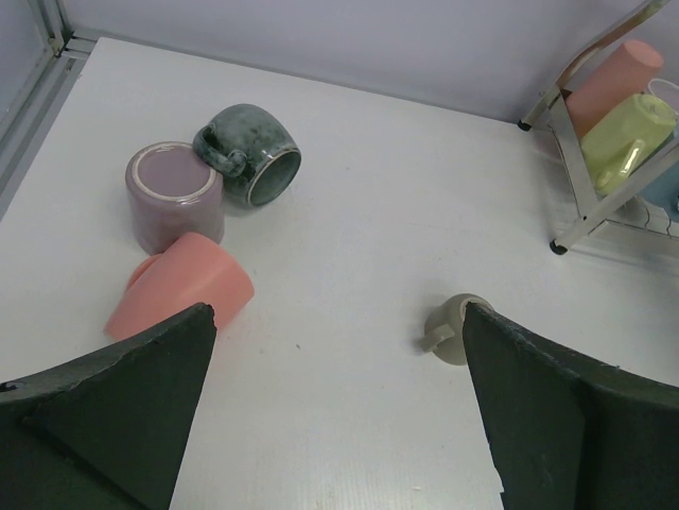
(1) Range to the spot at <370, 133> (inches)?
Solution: 24 in.
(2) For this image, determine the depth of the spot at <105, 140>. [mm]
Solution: 475 mm.
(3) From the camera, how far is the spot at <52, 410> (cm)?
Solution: 7 cm.
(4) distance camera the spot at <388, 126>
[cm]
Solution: 62 cm.
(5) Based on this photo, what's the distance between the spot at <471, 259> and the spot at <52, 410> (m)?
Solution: 0.50 m.
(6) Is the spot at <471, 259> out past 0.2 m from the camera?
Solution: Yep.
